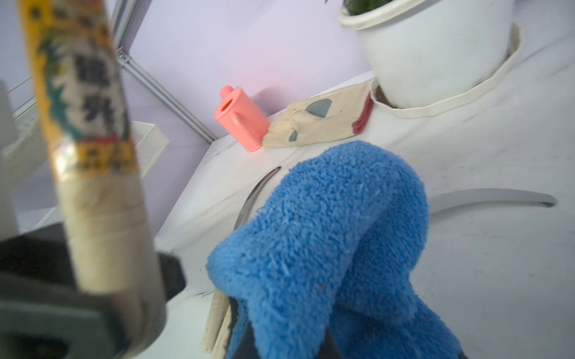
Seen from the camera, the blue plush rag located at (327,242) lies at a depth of 2.5 inches.
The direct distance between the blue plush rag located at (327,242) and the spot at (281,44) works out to 19.1 inches.
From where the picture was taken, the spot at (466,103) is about 9.3 inches away.
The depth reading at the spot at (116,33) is 21.4 inches.
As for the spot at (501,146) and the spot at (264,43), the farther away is the spot at (264,43).
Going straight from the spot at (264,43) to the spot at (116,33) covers 16.8 inches.
